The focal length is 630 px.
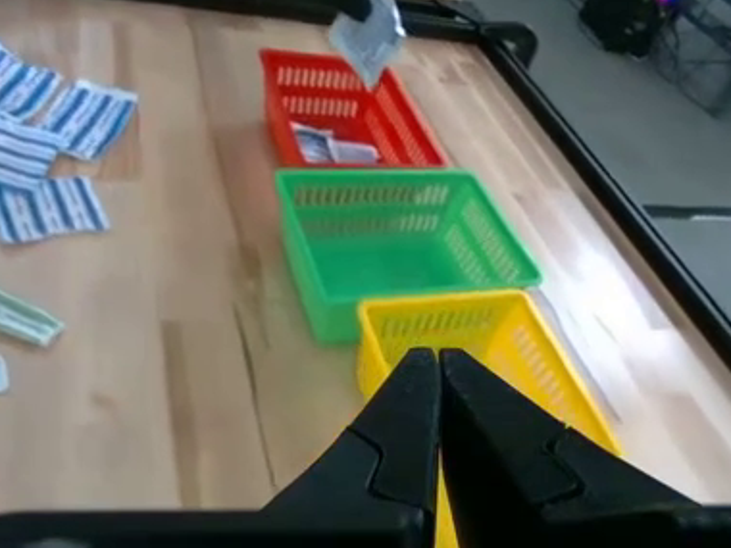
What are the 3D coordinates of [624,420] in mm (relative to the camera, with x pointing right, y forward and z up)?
(172, 407, -97)

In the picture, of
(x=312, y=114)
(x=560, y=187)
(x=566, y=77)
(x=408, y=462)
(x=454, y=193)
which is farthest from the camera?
(x=566, y=77)

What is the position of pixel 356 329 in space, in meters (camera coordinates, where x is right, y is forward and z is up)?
(-0.005, 0.376, -0.033)

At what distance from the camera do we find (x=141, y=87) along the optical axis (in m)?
0.526

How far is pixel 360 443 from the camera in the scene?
71mm

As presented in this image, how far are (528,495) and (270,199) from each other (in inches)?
16.83

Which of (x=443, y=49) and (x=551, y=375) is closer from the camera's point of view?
(x=551, y=375)

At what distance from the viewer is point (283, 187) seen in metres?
0.396

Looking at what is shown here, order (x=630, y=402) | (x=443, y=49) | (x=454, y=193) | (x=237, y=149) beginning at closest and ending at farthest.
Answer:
(x=630, y=402), (x=454, y=193), (x=237, y=149), (x=443, y=49)

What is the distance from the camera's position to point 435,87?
26.48 inches

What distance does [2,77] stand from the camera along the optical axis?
0.476 metres

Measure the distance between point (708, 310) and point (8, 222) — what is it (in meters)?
0.507

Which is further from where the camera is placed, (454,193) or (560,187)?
(560,187)

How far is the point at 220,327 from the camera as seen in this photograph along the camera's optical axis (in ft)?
1.238

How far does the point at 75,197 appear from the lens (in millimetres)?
418

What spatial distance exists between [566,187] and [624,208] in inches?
2.29

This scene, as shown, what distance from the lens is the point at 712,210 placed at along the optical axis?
2.419 metres

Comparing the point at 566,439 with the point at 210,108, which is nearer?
the point at 566,439

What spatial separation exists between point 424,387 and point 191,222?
1.216 feet

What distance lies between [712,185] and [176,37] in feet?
8.471

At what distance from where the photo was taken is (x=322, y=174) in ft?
1.350

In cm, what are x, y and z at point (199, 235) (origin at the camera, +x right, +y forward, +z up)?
(-11.1, 42.5, 2.6)

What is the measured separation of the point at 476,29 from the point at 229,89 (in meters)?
0.358
